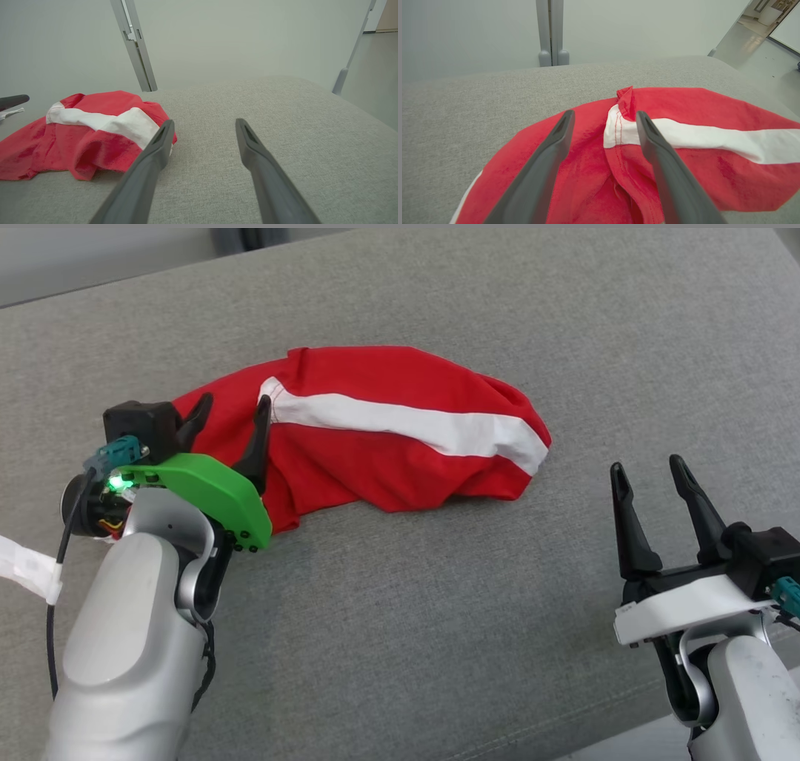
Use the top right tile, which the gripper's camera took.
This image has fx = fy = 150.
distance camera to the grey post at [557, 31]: 50.0 cm
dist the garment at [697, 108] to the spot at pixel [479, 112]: 25.3 cm
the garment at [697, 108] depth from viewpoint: 16.3 cm
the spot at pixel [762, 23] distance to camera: 299.0 cm
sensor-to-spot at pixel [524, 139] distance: 14.1 cm
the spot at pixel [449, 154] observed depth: 14.2 cm
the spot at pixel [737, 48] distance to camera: 184.4 cm
